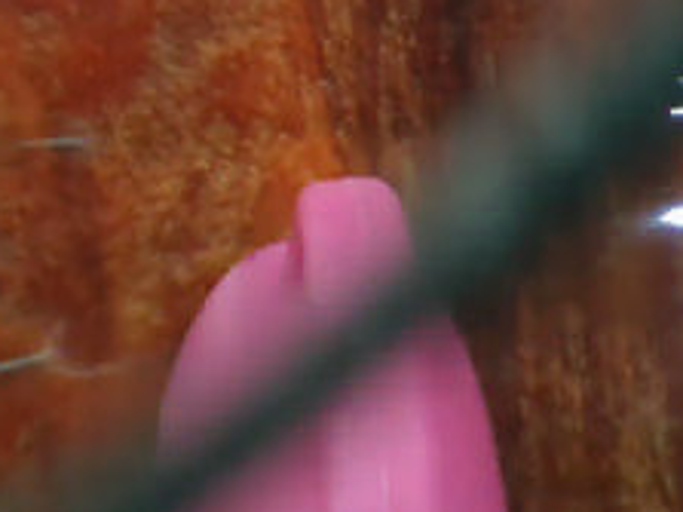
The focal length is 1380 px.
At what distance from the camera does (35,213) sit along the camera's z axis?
1.616 feet

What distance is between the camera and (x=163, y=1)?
19.72 inches

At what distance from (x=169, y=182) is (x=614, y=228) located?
0.538 ft

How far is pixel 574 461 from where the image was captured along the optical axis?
503mm

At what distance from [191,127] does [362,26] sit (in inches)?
2.88

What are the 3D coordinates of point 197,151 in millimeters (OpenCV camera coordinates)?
(-52, -38, 498)

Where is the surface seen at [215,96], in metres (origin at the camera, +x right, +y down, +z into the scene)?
(-0.045, -0.058, 0.500)

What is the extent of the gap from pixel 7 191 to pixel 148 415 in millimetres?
93

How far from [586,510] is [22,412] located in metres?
0.203

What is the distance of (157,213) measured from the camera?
0.496 meters

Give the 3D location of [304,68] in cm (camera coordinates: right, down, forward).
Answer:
(-1.3, -6.8, 50.3)

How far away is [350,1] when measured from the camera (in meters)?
0.506

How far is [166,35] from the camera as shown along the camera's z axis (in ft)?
1.641

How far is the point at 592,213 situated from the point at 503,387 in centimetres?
7.3

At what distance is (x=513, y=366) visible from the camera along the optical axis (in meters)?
0.503

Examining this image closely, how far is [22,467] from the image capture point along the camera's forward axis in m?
0.487

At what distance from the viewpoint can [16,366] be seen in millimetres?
489
